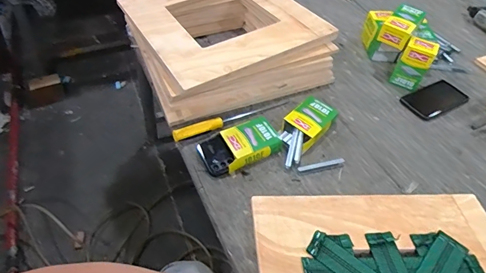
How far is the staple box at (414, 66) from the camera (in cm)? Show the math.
Edge pixels: (426, 39), (400, 87)
Actual size across the view ≈ 13.5 cm
Apparent size = √((426 − 400)² + (87 − 39)²) = 55 px
Focal length ≈ 360 px
Depth = focal length × actual size ÷ apparent size = 360 × 13.5 ÷ 55 = 88.4 cm
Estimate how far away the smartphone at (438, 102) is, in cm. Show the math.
Edge pixels: (399, 100), (469, 97)
Actual size across the view ≈ 16.9 cm
Apparent size = √((469 − 399)² + (100 − 97)²) = 70 px
Depth = focal length × actual size ÷ apparent size = 360 × 16.9 ÷ 70 = 86.9 cm
